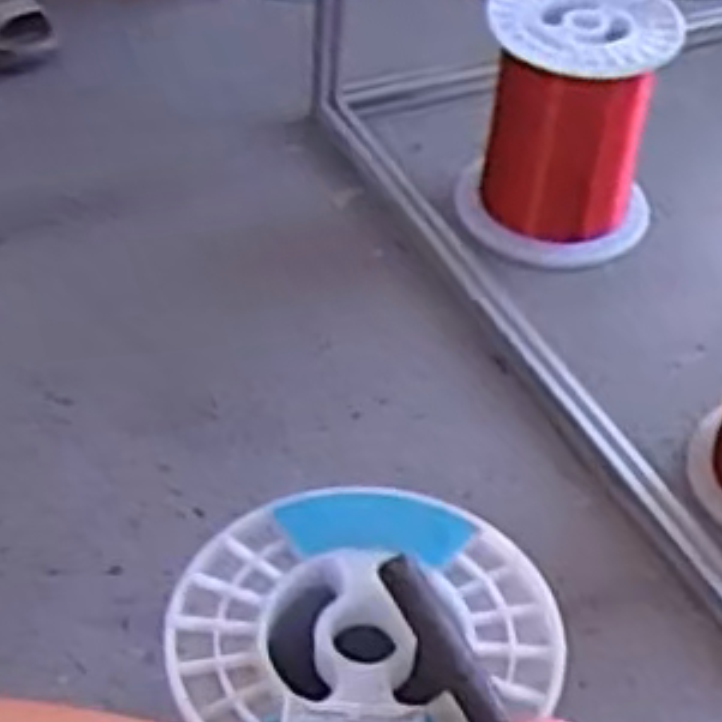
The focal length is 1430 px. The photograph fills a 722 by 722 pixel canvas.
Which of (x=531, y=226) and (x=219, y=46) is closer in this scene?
(x=531, y=226)

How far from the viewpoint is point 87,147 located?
1586mm

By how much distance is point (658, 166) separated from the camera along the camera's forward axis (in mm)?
1713

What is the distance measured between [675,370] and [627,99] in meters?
0.269

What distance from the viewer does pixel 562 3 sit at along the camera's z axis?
1.471m

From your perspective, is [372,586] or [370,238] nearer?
[372,586]

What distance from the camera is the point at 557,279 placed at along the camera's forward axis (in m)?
1.523

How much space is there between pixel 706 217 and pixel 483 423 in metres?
0.480

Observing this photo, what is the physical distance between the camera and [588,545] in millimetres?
1215

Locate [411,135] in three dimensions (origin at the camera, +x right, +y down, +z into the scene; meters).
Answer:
(0.059, -0.258, 1.669)

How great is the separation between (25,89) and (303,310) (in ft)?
1.642

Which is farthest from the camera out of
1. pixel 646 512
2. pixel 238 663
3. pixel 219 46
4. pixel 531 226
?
pixel 219 46

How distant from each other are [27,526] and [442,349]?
43.5 cm

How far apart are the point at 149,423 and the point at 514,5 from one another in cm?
56.9

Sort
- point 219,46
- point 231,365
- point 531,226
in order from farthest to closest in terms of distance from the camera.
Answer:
point 219,46 > point 531,226 > point 231,365

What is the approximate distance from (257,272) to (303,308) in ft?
0.231

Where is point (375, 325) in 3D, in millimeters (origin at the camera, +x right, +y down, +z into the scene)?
(15, -35, 1417)

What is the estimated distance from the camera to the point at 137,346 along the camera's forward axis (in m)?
1.381

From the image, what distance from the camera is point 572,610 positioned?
117.2cm

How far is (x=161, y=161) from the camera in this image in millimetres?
1570

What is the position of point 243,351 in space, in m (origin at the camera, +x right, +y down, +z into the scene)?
(-0.113, -0.008, 1.381)

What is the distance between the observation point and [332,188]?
1.566 m

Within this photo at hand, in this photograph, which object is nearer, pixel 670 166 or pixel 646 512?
pixel 646 512
